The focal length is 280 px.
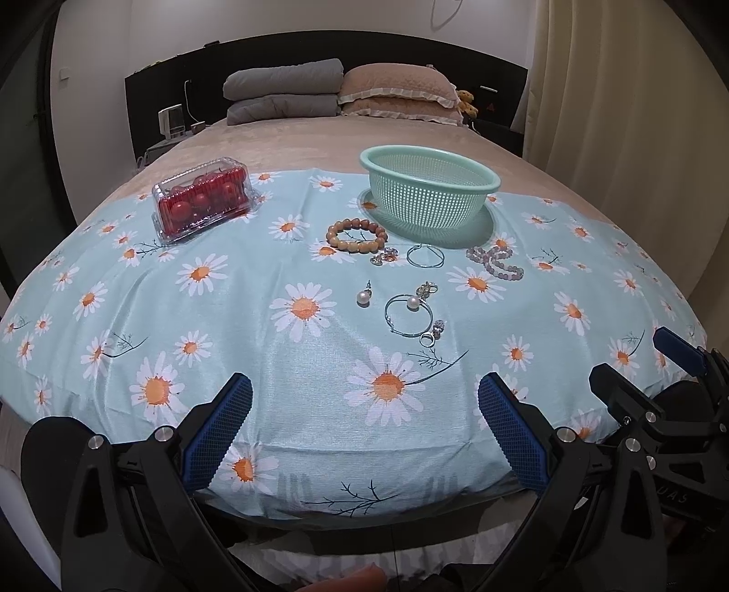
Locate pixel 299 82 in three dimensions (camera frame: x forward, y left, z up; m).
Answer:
(1.086, 0.324, 1.082)

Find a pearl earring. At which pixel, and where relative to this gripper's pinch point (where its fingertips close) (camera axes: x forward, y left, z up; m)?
(364, 297), offset (0.129, -0.001, 0.034)

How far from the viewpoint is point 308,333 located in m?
0.231

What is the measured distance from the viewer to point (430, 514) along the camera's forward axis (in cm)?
18.8

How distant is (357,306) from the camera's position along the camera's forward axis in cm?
25.4

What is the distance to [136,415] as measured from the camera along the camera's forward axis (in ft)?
0.538

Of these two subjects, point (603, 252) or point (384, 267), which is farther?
point (603, 252)

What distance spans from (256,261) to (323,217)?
0.122 m

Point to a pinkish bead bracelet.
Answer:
(496, 263)

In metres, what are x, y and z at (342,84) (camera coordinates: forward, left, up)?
(1.203, 0.116, 1.147)

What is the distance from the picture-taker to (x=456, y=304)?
0.264 metres

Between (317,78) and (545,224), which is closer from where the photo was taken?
(545,224)

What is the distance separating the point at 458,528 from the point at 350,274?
0.618 metres

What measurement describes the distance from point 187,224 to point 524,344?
1.441 feet

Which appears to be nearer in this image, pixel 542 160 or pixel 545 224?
pixel 545 224

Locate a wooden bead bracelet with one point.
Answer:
(357, 236)

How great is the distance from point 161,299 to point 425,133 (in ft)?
3.399

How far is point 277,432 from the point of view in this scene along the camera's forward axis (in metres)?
0.181

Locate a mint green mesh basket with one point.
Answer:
[428,191]

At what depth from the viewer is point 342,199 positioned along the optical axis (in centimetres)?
41.5

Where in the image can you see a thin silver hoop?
(425, 256)

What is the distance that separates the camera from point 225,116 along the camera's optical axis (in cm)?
144.7
